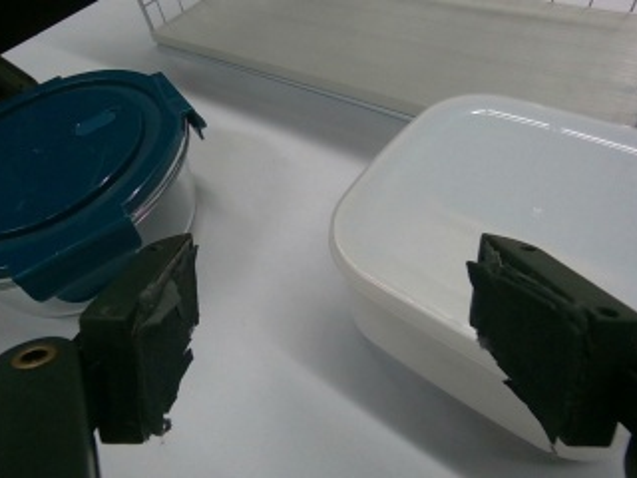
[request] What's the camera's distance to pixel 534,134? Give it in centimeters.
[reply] 18.8
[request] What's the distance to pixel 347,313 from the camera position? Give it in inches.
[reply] 8.4
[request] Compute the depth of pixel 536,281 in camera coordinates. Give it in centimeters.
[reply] 8.3
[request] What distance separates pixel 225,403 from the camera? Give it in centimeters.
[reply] 19.2
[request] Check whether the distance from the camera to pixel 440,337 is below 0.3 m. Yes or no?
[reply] yes
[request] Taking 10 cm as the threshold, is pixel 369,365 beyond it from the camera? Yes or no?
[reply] yes
